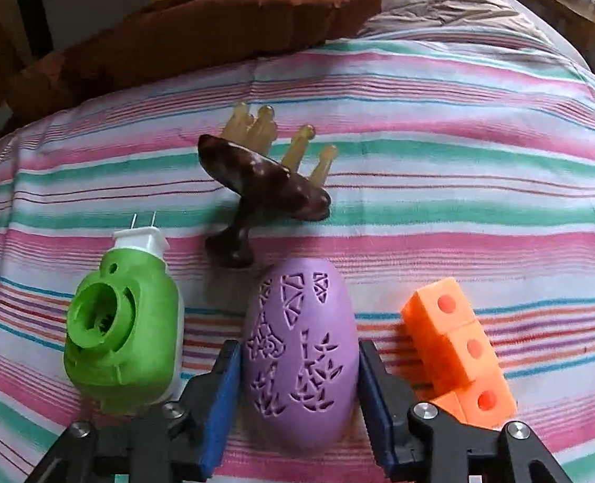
Which has the lower depth value, the point at (415, 456) or the point at (397, 125)? Reply in plain English.
Should be the point at (415, 456).
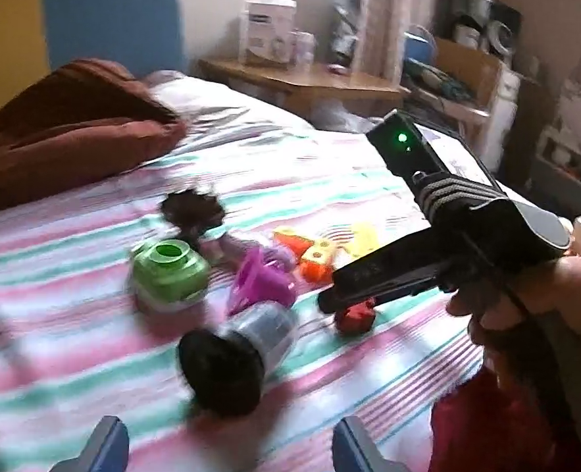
Which has the lower depth value, the point at (516, 31) or the point at (266, 59)? Reply in plain English.
Should be the point at (266, 59).
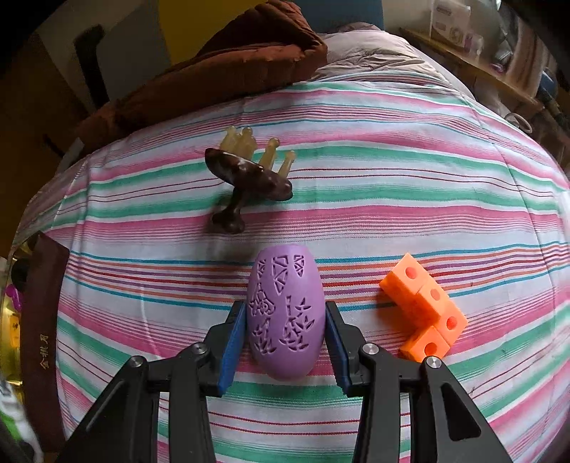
Which has the lower depth value, the point at (253, 93) or the point at (214, 216)? Reply in plain English.
Should be the point at (214, 216).
